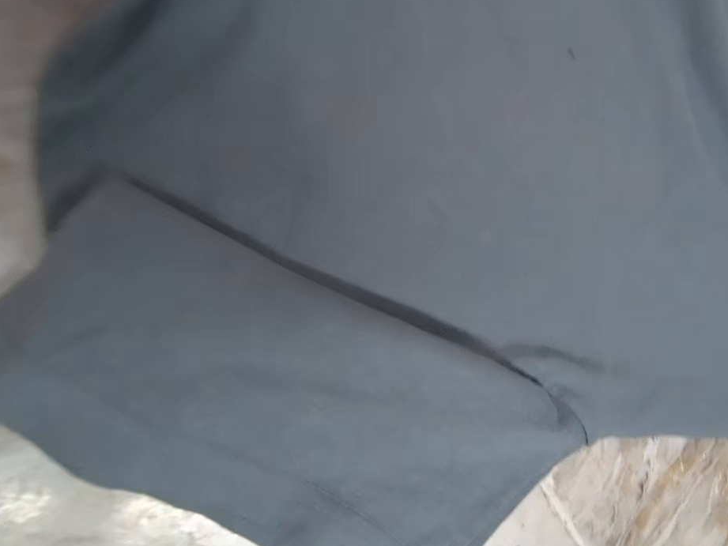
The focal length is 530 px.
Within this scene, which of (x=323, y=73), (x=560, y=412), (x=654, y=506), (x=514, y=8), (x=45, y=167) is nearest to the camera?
(x=45, y=167)

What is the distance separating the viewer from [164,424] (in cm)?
20.1

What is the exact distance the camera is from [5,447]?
0.19 m

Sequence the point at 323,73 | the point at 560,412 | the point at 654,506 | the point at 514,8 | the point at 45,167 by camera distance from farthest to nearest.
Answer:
the point at 654,506 > the point at 560,412 > the point at 514,8 > the point at 323,73 > the point at 45,167

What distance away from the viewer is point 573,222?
0.819 feet

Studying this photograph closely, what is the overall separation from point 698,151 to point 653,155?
35mm

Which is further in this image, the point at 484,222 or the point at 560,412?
the point at 560,412

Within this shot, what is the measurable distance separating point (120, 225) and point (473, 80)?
0.485 feet

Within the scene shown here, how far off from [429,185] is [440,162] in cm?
1.1

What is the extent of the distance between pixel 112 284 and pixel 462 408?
0.15 m

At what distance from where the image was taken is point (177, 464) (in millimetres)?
203

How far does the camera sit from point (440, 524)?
23.7 cm

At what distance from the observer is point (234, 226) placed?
0.20 metres

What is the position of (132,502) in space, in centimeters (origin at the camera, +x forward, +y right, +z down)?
(20.0, -7.9, 7.5)

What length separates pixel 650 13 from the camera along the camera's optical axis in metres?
0.26

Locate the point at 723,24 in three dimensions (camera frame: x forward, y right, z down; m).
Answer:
(0.270, 0.200, -0.129)

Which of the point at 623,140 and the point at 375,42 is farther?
the point at 623,140

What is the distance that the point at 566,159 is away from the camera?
0.25 meters

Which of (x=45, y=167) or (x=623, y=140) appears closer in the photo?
(x=45, y=167)

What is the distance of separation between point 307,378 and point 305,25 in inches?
4.96

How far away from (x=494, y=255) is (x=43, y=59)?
0.17m

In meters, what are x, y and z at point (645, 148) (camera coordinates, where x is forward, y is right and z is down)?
(0.261, 0.149, -0.061)

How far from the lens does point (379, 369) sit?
0.22 metres
